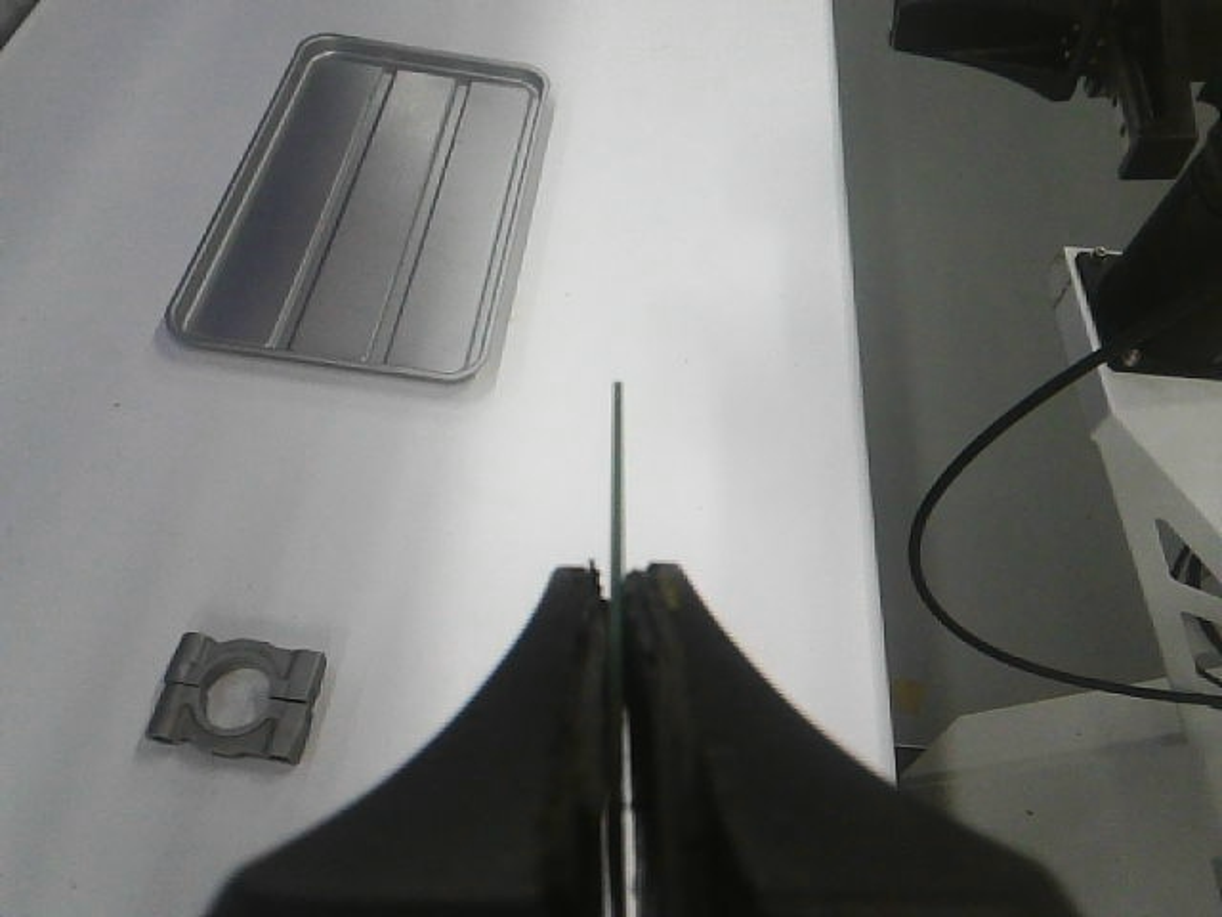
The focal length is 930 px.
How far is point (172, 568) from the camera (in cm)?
37.0
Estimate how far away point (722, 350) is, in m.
0.460
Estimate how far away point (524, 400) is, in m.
0.432
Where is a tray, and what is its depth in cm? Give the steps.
Pixel: (358, 247)
Endpoints: (232, 184), (520, 232)
Apparent size = √((520 − 232)² + (232 − 184)²) = 292 px
Real size ≈ 14.7 cm
Depth = focal length × real size ÷ apparent size = 930 × 14.7 ÷ 292 = 46.8 cm
